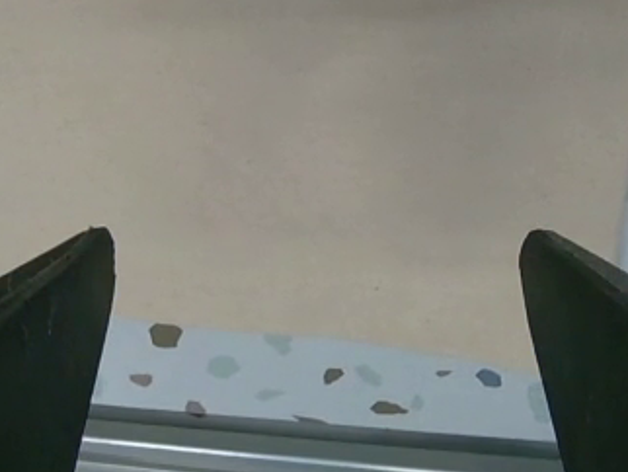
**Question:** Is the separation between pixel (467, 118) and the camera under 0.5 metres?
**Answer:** Yes

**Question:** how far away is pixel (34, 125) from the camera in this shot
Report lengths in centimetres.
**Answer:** 23.6 centimetres

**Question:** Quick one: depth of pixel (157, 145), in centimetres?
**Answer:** 23.2 centimetres

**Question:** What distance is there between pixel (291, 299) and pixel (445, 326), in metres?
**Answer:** 0.052 metres

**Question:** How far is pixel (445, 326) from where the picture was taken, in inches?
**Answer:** 10.1 inches

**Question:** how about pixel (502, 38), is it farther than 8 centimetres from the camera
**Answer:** Yes

